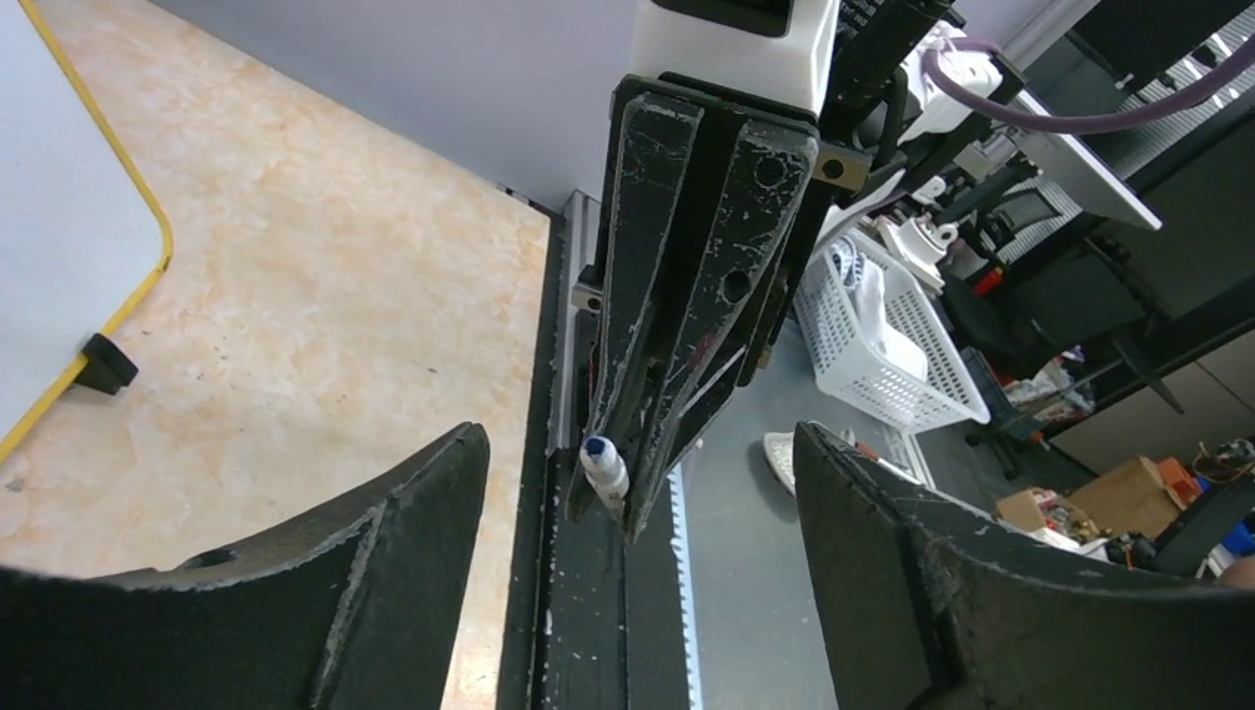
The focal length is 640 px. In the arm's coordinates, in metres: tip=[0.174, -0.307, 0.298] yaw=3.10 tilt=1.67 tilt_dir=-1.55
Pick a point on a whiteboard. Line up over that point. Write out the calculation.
Whiteboard: pixel (85, 232)
Where the gripper would land: below the image
Error right in the image: about -0.216 m
Error up in the image: about 0.189 m
Image right, in the arm's axes = (cos(yaw), sin(yaw)) = (cos(3.10), sin(3.10)) = (-0.999, 0.042)
Image up, in the arm's axes = (-sin(yaw), cos(yaw)) = (-0.042, -0.999)
Move = error right * image right + error up * image up = -0.216 * (-0.999, 0.042) + 0.189 * (-0.042, -0.999) = (0.208, -0.198) m
New position = tip + move = (0.174, -0.307) + (0.208, -0.198) = (0.382, -0.505) m
Length of the move = sqrt(0.208^2 + (-0.198)^2) = 0.287 m
Lined up to begin with (within 0.02 m)? 0.287 >= 0.02, so no
